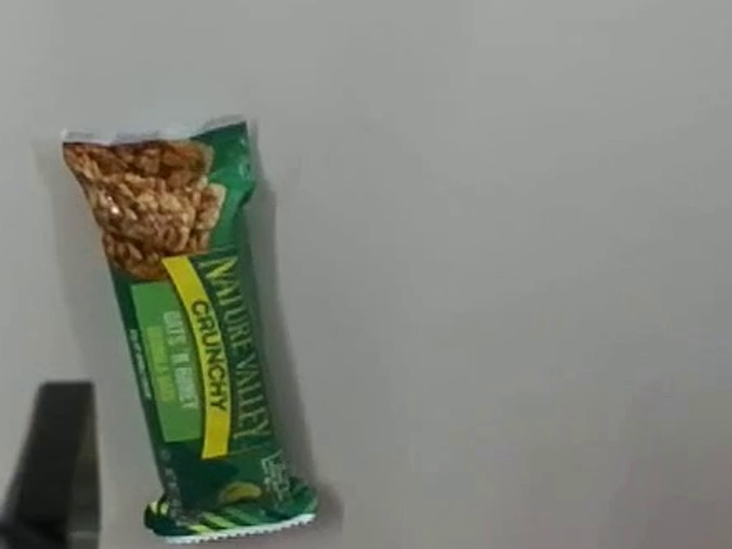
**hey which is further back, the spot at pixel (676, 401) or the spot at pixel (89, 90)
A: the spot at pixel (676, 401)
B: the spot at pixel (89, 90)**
A

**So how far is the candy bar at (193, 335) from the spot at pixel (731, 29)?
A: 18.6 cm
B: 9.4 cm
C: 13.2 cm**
A

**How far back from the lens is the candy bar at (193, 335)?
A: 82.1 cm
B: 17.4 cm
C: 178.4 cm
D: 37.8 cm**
D

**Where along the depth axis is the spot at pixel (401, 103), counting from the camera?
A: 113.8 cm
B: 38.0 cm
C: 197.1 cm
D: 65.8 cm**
B

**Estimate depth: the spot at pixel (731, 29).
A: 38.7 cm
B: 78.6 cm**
A

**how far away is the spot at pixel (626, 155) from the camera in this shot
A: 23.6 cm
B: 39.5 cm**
B

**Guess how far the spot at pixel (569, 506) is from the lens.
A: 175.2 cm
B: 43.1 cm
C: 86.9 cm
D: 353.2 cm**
B

